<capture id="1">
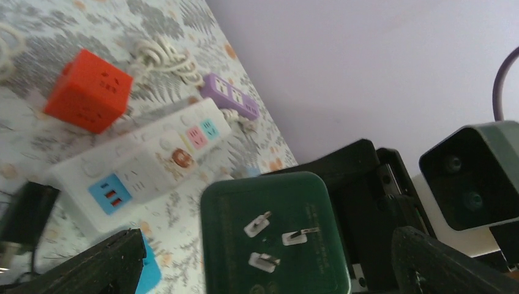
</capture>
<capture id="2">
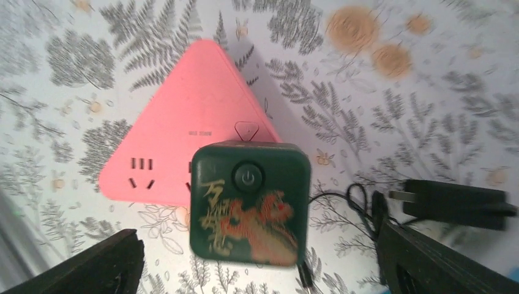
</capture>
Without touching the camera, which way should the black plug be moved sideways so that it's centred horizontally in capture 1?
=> Right.
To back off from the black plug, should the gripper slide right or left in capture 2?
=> Left.
